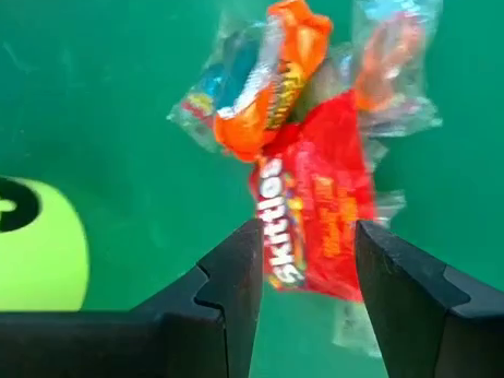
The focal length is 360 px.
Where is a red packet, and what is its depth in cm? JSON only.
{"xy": [311, 182], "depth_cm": 15.4}
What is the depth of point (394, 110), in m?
0.16
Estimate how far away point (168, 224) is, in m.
0.21
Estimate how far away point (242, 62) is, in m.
0.18
